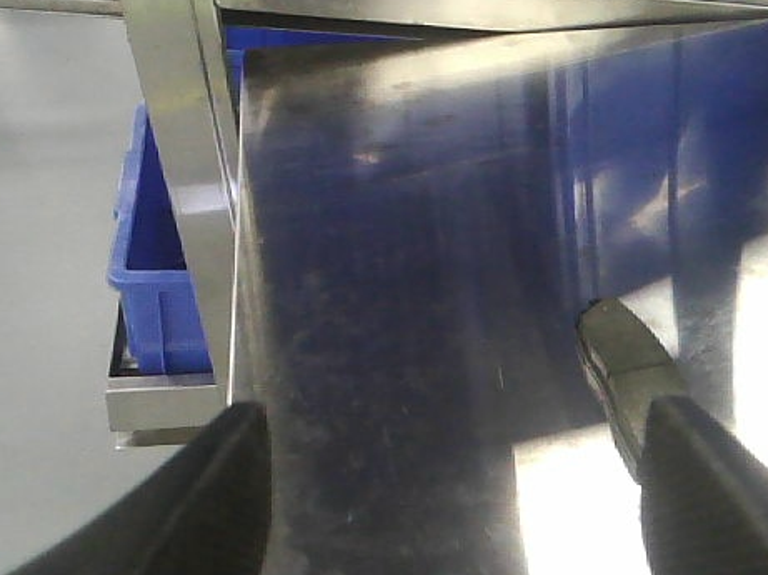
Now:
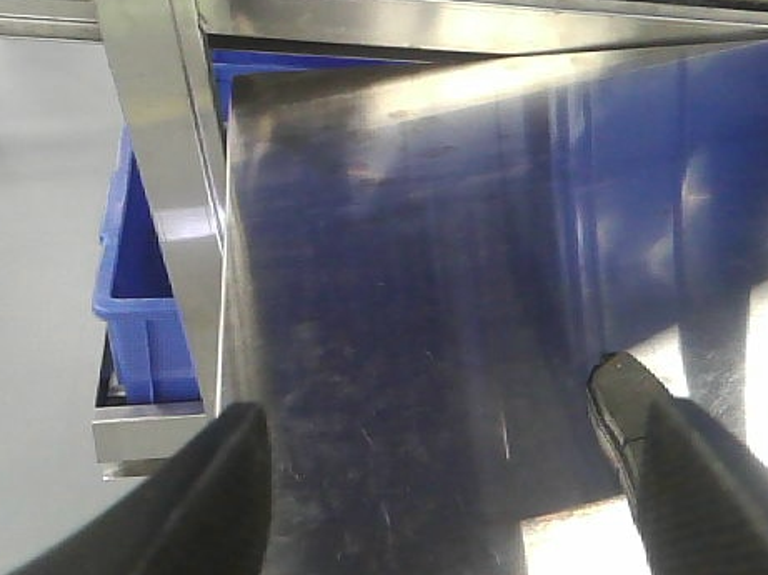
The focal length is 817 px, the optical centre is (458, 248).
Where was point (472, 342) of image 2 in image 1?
[469, 289]
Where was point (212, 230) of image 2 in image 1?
[224, 204]
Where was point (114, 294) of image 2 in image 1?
[128, 265]
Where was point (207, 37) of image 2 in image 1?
[221, 12]
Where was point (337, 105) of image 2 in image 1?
[343, 77]
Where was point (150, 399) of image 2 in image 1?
[162, 370]
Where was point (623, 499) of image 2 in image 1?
[607, 427]
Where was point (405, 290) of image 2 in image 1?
[407, 243]
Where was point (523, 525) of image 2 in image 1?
[514, 446]
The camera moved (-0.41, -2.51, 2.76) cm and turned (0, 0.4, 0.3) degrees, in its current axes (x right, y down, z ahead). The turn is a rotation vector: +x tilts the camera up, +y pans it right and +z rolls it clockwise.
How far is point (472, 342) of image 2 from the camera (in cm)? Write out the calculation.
Same point in image 1: (469, 289)
Lens distortion: small
Corrected for the turn = (469, 289) rotated by (0, -0.4, -0.3) degrees = (464, 289)
Shift in y = 289 - 342 = -53 px
Pixels from centre = 289 - 248 = 41 px
Depth = (focal length * move down - pixels from centre * move ahead) / shift = (817 * (-2.51) - 41 * 2.76) / (-53) = (-2050.67 - 113.16) / (-53) = -2163.83 / (-53) = 40.8 cm
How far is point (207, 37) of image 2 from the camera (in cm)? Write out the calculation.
Same point in image 1: (221, 12)
Lens distortion: small
Corrected for the turn = (221, 12) rotated by (0, -0.4, -0.3) degrees = (214, 13)
Shift in y = 13 - 37 = -24 px
Pixels from centre = 13 - 248 = -235 px
Depth = (focal length * move down - pixels from centre * move ahead) / shift = (817 * (-2.51) - (-235) * 2.76) / (-24) = (-2050.67 - (-648.6)) / (-24) = -1402.07 / (-24) = 58.4 cm
